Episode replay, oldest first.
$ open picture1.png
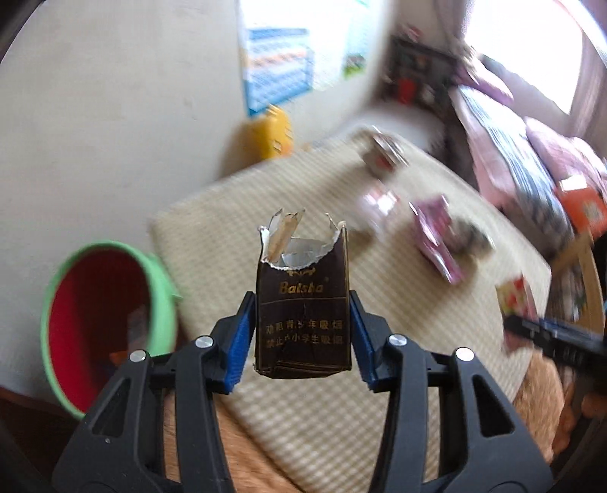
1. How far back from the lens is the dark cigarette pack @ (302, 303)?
10.6 centimeters
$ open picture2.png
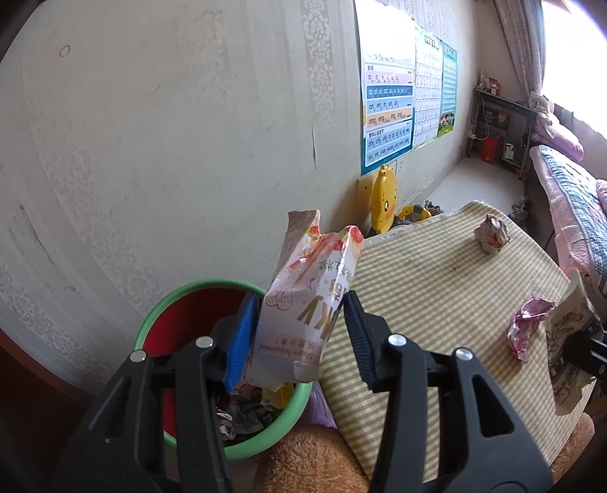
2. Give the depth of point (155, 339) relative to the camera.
27.3 centimeters
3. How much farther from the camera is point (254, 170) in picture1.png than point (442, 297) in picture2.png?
8.5 centimeters
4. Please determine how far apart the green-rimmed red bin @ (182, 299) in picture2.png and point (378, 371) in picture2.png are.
31.8 centimeters
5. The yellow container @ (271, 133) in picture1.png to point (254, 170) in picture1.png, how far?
32.2 centimeters
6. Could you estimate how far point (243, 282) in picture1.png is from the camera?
25.4 centimeters
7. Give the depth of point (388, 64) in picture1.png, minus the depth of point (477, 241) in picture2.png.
134.8 centimeters
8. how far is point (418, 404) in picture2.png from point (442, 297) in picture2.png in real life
30.7 centimeters
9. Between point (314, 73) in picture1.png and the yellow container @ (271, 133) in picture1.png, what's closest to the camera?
the yellow container @ (271, 133) in picture1.png
